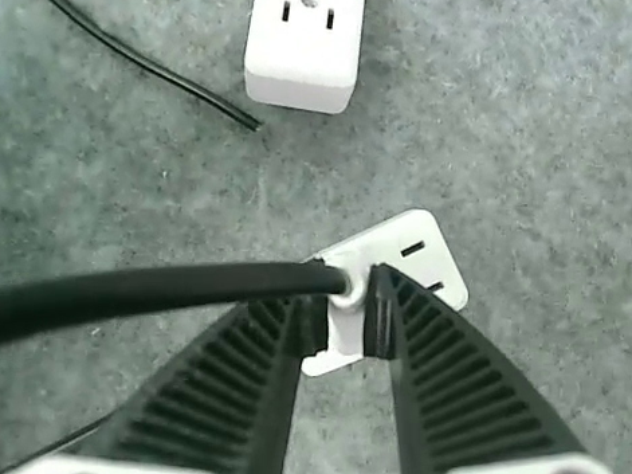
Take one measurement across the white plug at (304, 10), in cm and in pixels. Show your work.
Actual size ≈ 3.0 cm
Endpoints: (254, 2), (363, 20)
Size in the image = √((363 − 254)² + (20 − 2)²) = 110 px
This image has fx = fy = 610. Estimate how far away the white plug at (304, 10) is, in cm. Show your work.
Distance = focal length × actual size ÷ size in the image = 610 × 3.0 ÷ 110 = 16.6 cm
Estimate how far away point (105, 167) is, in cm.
19.6
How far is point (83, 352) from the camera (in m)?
0.182
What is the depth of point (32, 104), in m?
0.197
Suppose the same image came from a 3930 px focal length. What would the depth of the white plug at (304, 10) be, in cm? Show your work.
Distance = focal length × actual size ÷ size in the image = 3930 × 3.0 ÷ 110 = 107.2 cm
